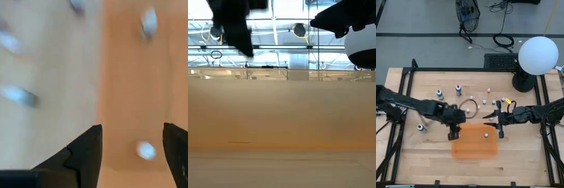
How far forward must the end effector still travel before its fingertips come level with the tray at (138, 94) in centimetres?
14.5
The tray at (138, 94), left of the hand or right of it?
right
